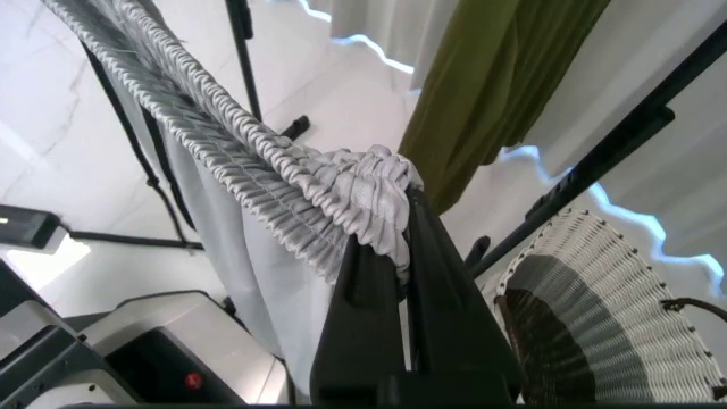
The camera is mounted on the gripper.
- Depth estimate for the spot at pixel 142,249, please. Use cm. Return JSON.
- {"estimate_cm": 102.7}
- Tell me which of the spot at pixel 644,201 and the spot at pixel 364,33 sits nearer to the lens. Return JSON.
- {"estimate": "spot at pixel 644,201"}
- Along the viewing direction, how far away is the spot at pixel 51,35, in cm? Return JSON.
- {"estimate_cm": 137.1}
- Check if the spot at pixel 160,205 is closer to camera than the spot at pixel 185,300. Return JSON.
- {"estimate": false}
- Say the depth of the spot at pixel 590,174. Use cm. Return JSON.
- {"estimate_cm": 51.5}
